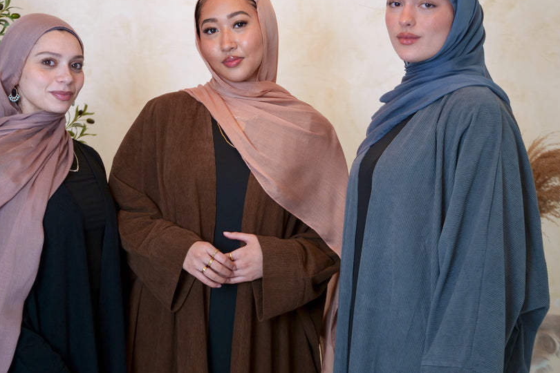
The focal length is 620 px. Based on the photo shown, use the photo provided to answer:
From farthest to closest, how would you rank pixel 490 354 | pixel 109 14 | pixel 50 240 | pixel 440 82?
pixel 109 14, pixel 50 240, pixel 440 82, pixel 490 354

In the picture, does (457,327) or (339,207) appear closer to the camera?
(457,327)

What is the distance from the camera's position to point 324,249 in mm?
1933

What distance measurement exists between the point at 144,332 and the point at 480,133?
3.88ft

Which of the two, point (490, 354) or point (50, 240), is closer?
point (490, 354)

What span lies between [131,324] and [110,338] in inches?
4.1

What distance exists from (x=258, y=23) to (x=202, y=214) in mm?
631

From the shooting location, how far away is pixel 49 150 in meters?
1.78

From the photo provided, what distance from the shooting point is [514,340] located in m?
1.31

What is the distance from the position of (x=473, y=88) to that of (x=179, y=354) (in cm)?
110

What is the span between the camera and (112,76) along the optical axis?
3058mm

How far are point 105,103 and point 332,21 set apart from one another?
120 centimetres

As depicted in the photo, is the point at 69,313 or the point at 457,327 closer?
the point at 457,327

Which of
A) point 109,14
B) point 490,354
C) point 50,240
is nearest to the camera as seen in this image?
point 490,354

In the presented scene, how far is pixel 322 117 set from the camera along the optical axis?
2061 mm

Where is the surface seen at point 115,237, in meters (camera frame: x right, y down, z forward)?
(-0.49, 0.15, 1.85)

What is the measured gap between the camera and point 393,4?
149 cm

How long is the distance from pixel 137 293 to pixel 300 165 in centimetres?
65

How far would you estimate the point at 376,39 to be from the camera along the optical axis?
10.1 feet

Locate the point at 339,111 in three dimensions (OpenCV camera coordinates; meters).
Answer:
(0.30, -0.38, 3.14)

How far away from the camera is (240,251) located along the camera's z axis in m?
1.77

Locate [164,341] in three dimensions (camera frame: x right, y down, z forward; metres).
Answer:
(-0.35, 0.47, 1.86)

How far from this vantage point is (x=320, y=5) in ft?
10.2
